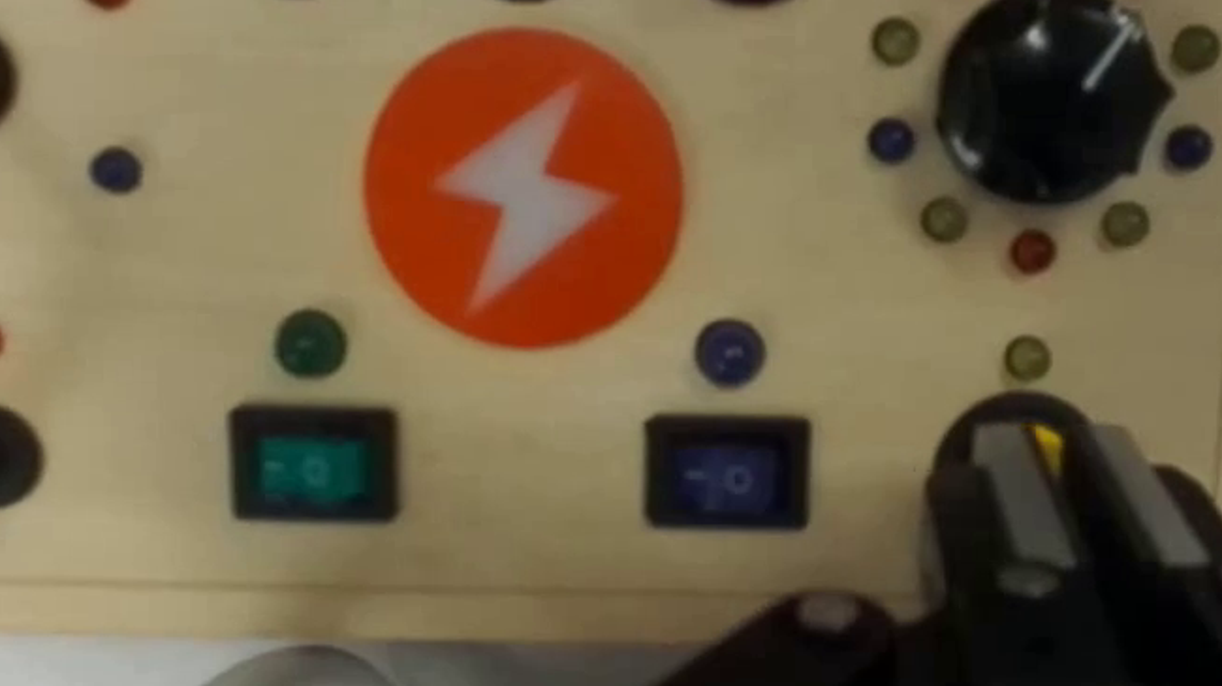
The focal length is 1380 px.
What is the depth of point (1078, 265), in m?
0.175
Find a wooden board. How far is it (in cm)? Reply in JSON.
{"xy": [234, 170], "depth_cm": 17.2}
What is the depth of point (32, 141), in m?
0.172
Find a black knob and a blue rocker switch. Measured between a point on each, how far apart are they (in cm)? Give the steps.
Black knob: pixel (1051, 94), depth ≈ 15.6 cm
Blue rocker switch: pixel (726, 476), depth ≈ 18.0 cm
Offset in the image plane ≈ 5.9 cm
Depth offset = 18.0 - 15.6 = 2.4 cm
Total distance = √(offset in the image plane² + depth offset²) = √(5.9² + 2.4²) = 6.4 cm
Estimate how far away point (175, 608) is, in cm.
18.4
